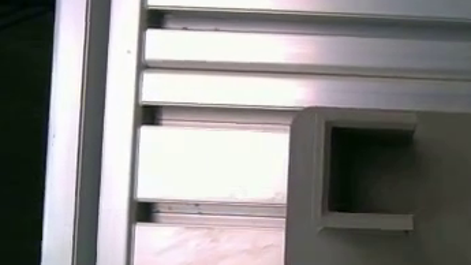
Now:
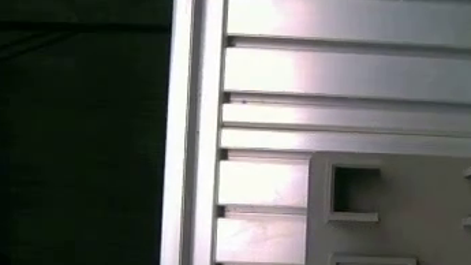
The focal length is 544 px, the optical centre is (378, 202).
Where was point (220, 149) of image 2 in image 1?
[141, 107]
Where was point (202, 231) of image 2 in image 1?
[111, 242]
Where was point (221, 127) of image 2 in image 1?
[144, 69]
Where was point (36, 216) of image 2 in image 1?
[10, 220]
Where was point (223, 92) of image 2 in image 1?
[147, 9]
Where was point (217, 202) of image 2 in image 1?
[137, 197]
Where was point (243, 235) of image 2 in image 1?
[179, 252]
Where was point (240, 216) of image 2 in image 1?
[176, 220]
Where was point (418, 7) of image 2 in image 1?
out of view
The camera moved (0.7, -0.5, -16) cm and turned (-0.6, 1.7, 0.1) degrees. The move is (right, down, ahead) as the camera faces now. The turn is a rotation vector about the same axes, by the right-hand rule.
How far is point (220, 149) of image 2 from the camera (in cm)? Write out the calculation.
Same point in image 1: (141, 107)
Lens distortion: small
Corrected for the turn = (141, 107) rotated by (0.6, -1.7, -0.1) degrees = (121, 100)
Shift in x = 121 − 220 = -99 px
Pixels from centre = 121 − 378 = -257 px
Depth = (focal length × move right − pixels from centre × move ahead) ÷ shift = (544 × 0.7 − (-257) × (-16)) ÷ (-99) = (380.8 − 4112) ÷ (-99) = -3731.2 ÷ (-99) = 37.7 cm
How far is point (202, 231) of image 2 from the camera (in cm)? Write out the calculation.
Same point in image 1: (111, 242)
Lens distortion: small
Corrected for the turn = (111, 242) rotated by (0.6, -1.7, -0.1) degrees = (91, 237)
Shift in x = 91 − 202 = -111 px
Pixels from centre = 91 − 378 = -287 px
Depth = (focal length × move right − pixels from centre × move ahead) ÷ shift = (544 × 0.7 − (-287) × (-16)) ÷ (-111) = (380.8 − 4592) ÷ (-111) = -4211.2 ÷ (-111) = 37.9 cm
